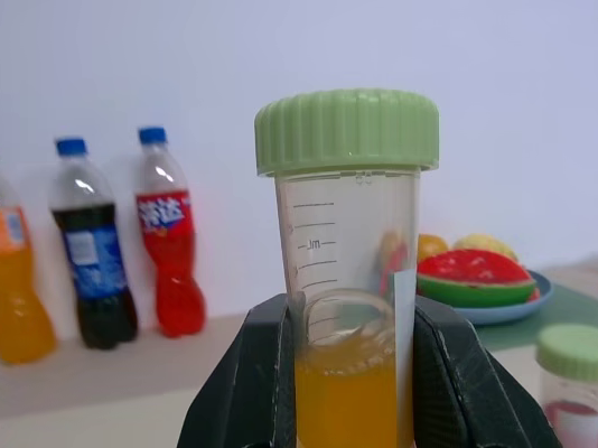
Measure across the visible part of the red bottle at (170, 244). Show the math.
Physical span ≈ 24.3 cm
Edges: (151, 128), (185, 333)
Apparent span = sqrt((185 - 151)^2 + (333 - 128)^2) = 208 px
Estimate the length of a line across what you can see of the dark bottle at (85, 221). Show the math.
Physical span ≈ 23.8 cm
Edges: (66, 139), (115, 345)
Apparent span = sqrt((115 - 66)^2 + (345 - 139)^2) = 212 px
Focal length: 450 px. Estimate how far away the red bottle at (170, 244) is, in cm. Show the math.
Depth = focal length * physical span / apparent span = 450 * 24.3 / 208 = 52.6 cm
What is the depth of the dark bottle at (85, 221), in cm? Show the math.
Depth = focal length * physical span / apparent span = 450 * 23.8 / 212 = 50.5 cm
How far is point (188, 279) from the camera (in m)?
0.546
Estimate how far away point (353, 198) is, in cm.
7.5
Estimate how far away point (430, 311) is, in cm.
8.5
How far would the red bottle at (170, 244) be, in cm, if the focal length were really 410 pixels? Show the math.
Depth = focal length * physical span / apparent span = 410 * 24.3 / 208 = 47.9 cm
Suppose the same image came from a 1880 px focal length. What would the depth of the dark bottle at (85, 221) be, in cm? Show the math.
Depth = focal length * physical span / apparent span = 1880 * 23.8 / 212 = 211.1 cm
